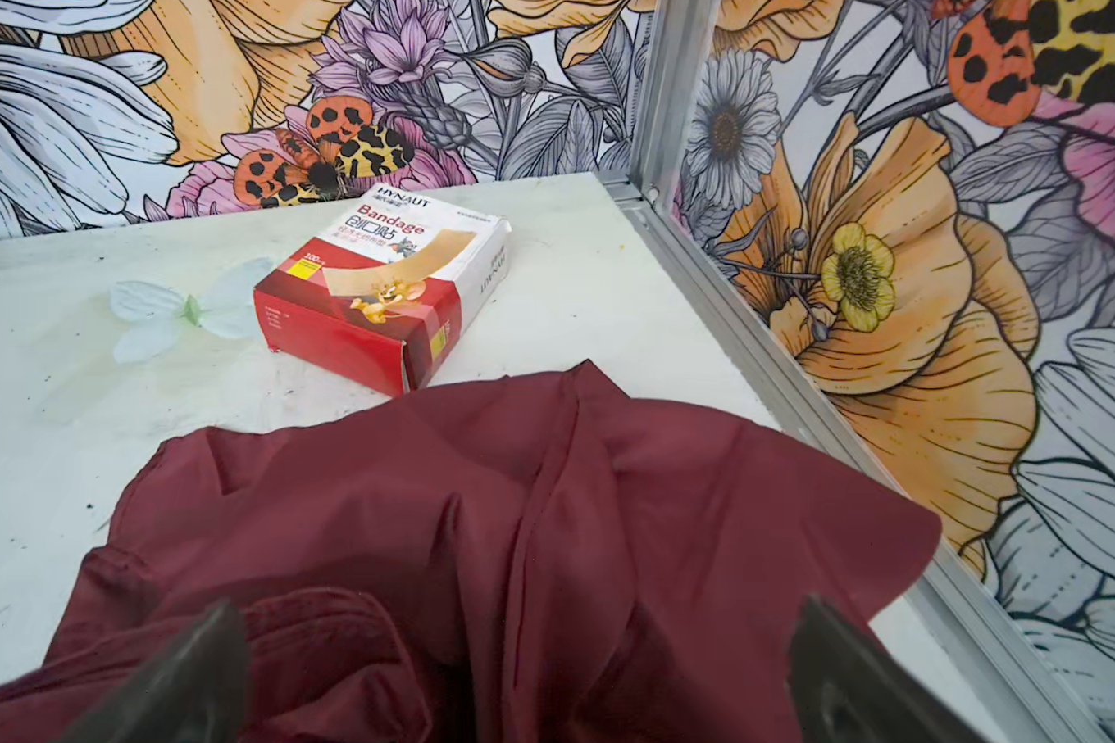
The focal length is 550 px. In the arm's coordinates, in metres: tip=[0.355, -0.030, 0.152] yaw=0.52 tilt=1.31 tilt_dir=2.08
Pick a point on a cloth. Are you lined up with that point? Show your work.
Cloth: at (511, 518)
Going straight down, the gripper lands at: (506, 718)
Offset right in the image ≈ 0.001 m
Offset up in the image ≈ 0.036 m
Image right, in the arm's axes = (cos(yaw), sin(yaw)) = (cos(0.52), sin(0.52)) = (0.868, 0.497)
Image up, in the arm's axes = (-sin(yaw), cos(yaw)) = (-0.497, 0.868)
Move = offset right × image right + offset up × image up = 0.001 × (0.868, 0.497) + 0.036 × (-0.497, 0.868) = (-0.017, 0.032) m
New position = tip + move = (0.355, -0.030) + (-0.017, 0.032) = (0.338, 0.002) m
Distance to move = √((-0.017)² + 0.032²) = 0.036 m
Lined up (within 0.02 m)? 0.036 ≥ 0.02, so no
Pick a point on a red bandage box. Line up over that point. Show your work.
Red bandage box: at (385, 296)
Going straight down, the gripper lands at: (506, 718)
Offset right in the image ≈ -0.070 m
Offset up in the image ≈ 0.207 m
Image right, in the arm's axes = (cos(yaw), sin(yaw)) = (cos(0.52), sin(0.52)) = (0.868, 0.497)
Image up, in the arm's axes = (-sin(yaw), cos(yaw)) = (-0.497, 0.868)
Move = offset right × image right + offset up × image up = -0.070 × (0.868, 0.497) + 0.207 × (-0.497, 0.868) = (-0.164, 0.145) m
New position = tip + move = (0.355, -0.030) + (-0.164, 0.145) = (0.191, 0.115) m
Distance to move = √((-0.164)² + 0.145²) = 0.219 m
Lined up before the move (within 0.02 m)? 0.219 ≥ 0.02, so no
